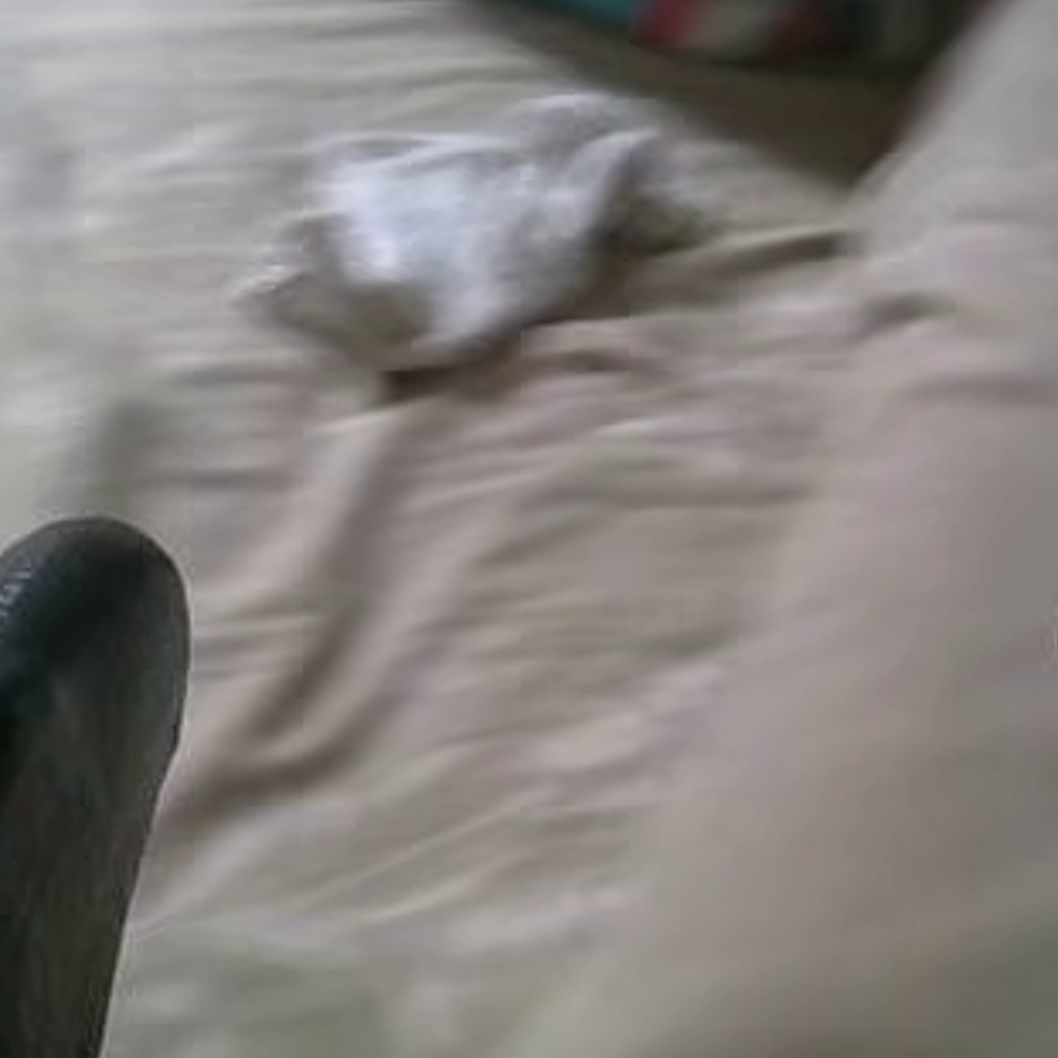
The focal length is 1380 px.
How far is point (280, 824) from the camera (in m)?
0.393
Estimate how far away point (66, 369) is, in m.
0.536
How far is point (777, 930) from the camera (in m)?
0.257
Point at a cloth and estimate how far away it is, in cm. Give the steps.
Position in the image: (433, 246)
Edge pixels: (256, 278), (687, 196)
Size in the image = sqrt((687 - 256)^2 + (278 - 196)^2) = 439 px
Physical size ≈ 19.3 cm
Depth = focal length * physical size / size in the image = 1380 * 19.3 / 439 = 60.7 cm
